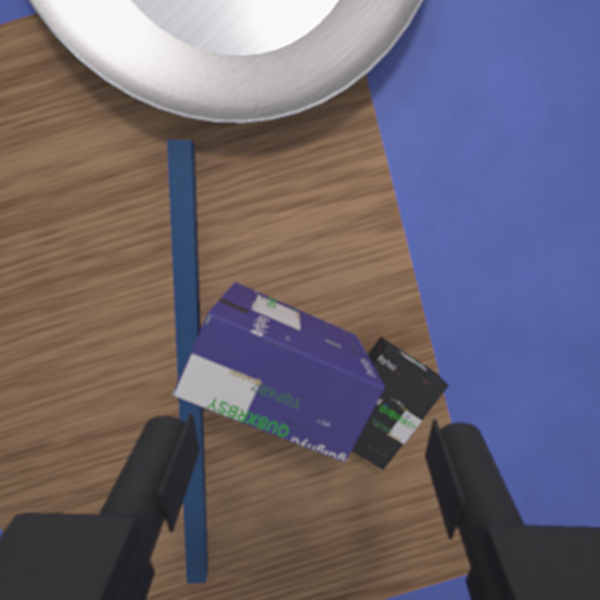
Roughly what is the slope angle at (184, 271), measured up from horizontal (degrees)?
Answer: 0
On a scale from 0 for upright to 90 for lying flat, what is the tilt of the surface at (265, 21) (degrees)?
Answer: 90
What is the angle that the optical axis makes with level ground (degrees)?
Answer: 77
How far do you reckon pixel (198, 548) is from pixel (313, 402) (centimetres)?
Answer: 16.1
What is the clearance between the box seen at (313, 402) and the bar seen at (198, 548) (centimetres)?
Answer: 0.5
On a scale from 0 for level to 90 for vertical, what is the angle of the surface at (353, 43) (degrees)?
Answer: 26
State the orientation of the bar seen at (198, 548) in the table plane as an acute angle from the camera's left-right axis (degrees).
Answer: 89
